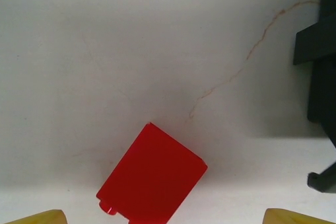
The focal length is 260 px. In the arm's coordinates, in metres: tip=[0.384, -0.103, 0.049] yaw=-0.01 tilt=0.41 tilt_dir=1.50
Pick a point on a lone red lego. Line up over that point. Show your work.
Lone red lego: at (152, 180)
Spot straight below the gripper: (163, 208)
Gap right in the image ~ -0.005 m
Gap up in the image ~ 0.012 m
Image right, in the arm's axes = (cos(yaw), sin(yaw)) = (cos(-0.01), sin(-0.01)) = (1.000, -0.010)
Image up, in the arm's axes = (-sin(yaw), cos(yaw)) = (0.010, 1.000)
Move = gap right * image right + gap up * image up = -0.005 * (1.000, -0.010) + 0.012 * (0.010, 1.000) = (-0.005, 0.012) m
Goal = tip + move = (0.384, -0.103) + (-0.005, 0.012) = (0.379, -0.091) m
Length of the move = sqrt((-0.005)**2 + 0.012**2) = 0.013 m
Lined up already (within 0.02 m)? 0.013 < 0.02, so yes
